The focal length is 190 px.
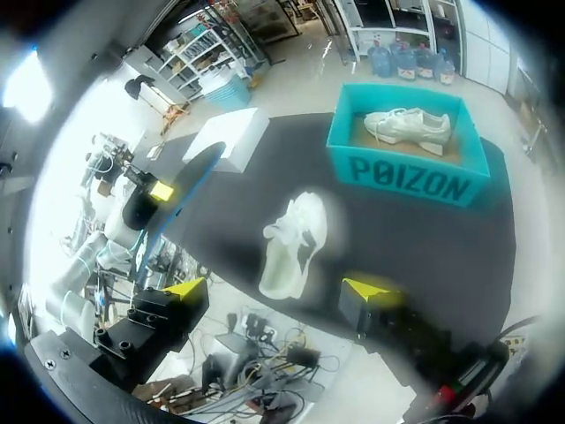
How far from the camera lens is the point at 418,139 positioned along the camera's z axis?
39.6cm

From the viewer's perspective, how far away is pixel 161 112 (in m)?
3.651

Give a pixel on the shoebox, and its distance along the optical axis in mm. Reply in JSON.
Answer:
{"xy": [406, 162], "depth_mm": 310}

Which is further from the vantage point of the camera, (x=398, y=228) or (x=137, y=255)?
(x=398, y=228)

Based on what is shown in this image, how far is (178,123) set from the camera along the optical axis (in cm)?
390.1

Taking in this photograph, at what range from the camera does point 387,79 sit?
1480mm

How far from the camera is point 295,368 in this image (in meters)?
0.865

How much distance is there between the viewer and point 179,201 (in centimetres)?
22.4

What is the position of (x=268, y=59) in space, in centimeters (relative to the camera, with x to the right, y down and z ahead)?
(-15.3, -308.7, 276.8)

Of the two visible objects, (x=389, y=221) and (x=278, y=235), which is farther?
(x=389, y=221)

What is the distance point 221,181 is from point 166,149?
1.010 metres

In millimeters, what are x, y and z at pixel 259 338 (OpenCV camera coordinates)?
(-109, 818, 1030)

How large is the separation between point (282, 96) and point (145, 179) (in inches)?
97.53

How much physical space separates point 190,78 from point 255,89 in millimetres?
2599

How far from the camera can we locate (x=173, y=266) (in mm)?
1811

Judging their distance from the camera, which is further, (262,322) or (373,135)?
(262,322)

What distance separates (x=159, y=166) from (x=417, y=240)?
165.1 cm

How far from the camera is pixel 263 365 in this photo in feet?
2.959
